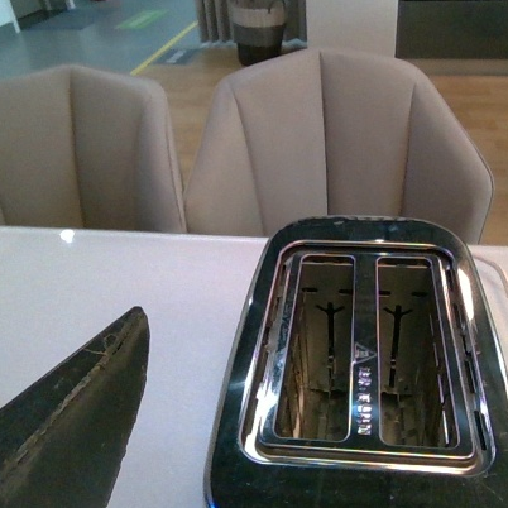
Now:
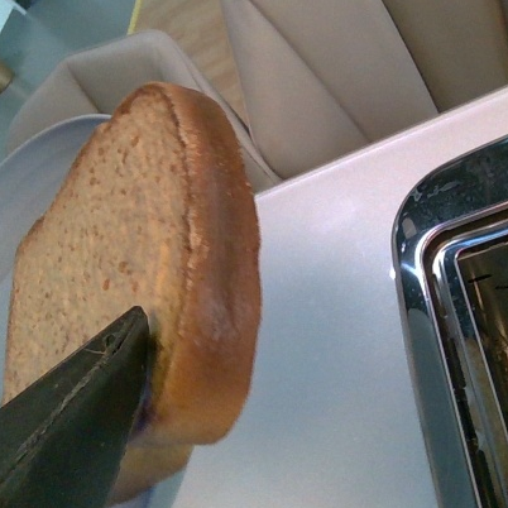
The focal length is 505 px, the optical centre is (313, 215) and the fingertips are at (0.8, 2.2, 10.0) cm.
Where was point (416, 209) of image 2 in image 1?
[292, 229]
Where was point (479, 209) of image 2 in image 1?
[329, 240]
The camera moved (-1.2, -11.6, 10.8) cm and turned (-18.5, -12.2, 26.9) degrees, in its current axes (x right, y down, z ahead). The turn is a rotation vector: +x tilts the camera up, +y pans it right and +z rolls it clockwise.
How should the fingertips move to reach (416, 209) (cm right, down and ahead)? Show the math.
Same point in image 1: (292, 229)
Lens distortion: small
Corrected for the turn = (292, 229) rotated by (18.5, 12.2, -26.9) degrees = (368, 49)
Disparity in y = 49 - 209 = -160 px
Pixels from centre = 49 - 215 = -166 px
Depth = (focal length · move down - pixels from centre · move ahead) / disparity = (505 · (-11.6) - (-166) · 10.8) / (-160) = (-5858 - (-1792.8)) / (-160) = -4065.2 / (-160) = 25.4 cm
Right of the camera = (x - centre x) · depth / focal length = (416 - 313) · 25.4 / 505 = 5.2 cm
Down from the camera = (y - centre y) · depth / focal length = (209 - 215) · 25.4 / 505 = -0.3 cm
Offset = (right, down, depth) - fingertips = (5.2, -0.3, 25.4) - (0.8, 2.2, 10.0) = (4.4, -2.5, 15.4) cm
Between the fingers? no
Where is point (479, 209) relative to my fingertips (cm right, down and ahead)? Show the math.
Same point in image 1: (329, 240)
Lens distortion: small
Corrected for the turn = (329, 240) rotated by (18.5, 12.2, -26.9) degrees = (409, 40)
Disparity in y = 40 - 209 = -169 px
Pixels from centre = 40 - 215 = -175 px
Depth = (focal length · move down - pixels from centre · move ahead) / disparity = (505 · (-11.6) - (-175) · 10.8) / (-169) = (-5858 - (-1890)) / (-169) = -3968 / (-169) = 23.5 cm
Right of the camera = (x - centre x) · depth / focal length = (479 - 313) · 23.5 / 505 = 7.7 cm
Down from the camera = (y - centre y) · depth / focal length = (209 - 215) · 23.5 / 505 = -0.3 cm
Offset = (right, down, depth) - fingertips = (7.7, -0.3, 23.5) - (0.8, 2.2, 10.0) = (6.9, -2.5, 13.5) cm
Between the fingers? no
